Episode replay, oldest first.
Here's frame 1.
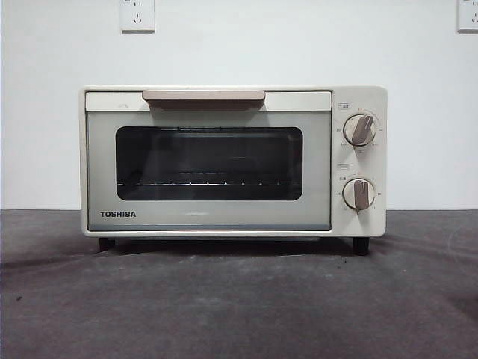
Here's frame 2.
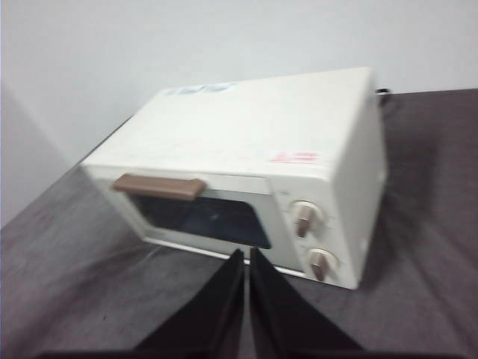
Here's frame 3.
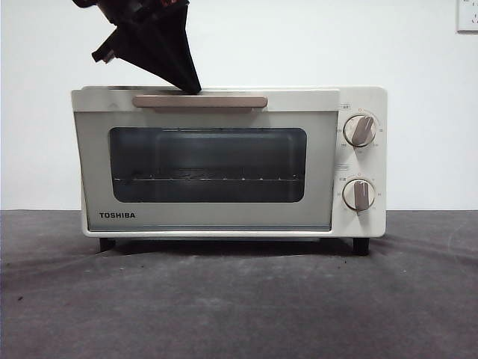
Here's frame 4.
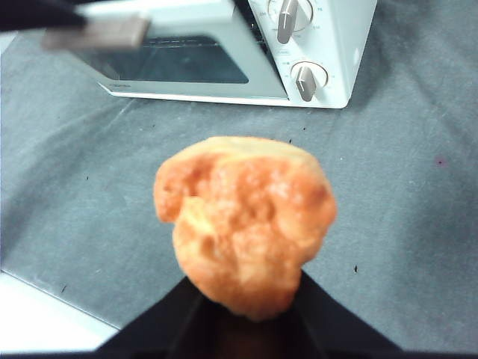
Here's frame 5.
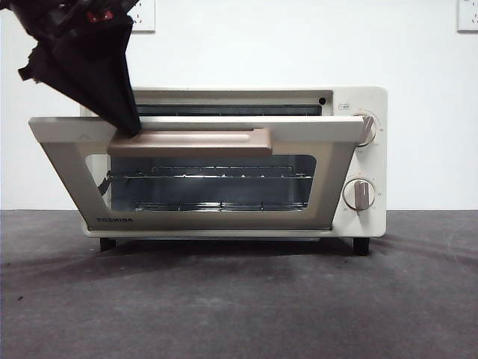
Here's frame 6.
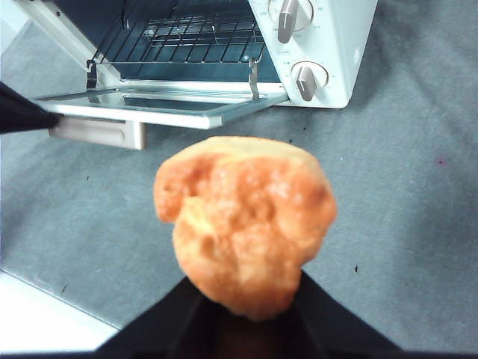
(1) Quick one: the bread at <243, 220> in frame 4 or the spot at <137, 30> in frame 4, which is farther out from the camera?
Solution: the spot at <137, 30> in frame 4
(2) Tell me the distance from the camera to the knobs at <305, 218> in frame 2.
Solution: 31.7 centimeters
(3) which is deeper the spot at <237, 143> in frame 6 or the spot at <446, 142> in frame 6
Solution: the spot at <446, 142> in frame 6
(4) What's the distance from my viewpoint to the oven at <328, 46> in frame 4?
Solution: 29.1 centimeters
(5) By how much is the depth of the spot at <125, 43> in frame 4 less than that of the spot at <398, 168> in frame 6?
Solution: 7.9 centimeters
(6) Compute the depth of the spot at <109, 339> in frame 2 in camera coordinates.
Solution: 48.2 centimeters
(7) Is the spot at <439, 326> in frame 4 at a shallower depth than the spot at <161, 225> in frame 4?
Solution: yes
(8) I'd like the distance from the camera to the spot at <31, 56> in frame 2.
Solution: 108.3 centimeters
